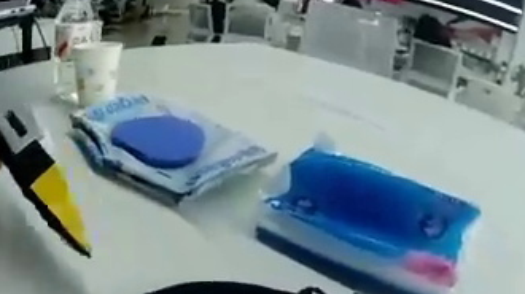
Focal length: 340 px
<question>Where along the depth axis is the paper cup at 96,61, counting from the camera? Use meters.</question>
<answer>0.351 m.</answer>
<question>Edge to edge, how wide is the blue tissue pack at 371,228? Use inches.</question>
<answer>3.0 in.</answer>
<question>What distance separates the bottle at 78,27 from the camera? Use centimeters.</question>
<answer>36.1 cm.</answer>
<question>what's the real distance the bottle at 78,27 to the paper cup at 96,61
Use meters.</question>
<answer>0.082 m.</answer>
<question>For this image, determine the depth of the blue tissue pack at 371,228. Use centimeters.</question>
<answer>21.3 cm.</answer>
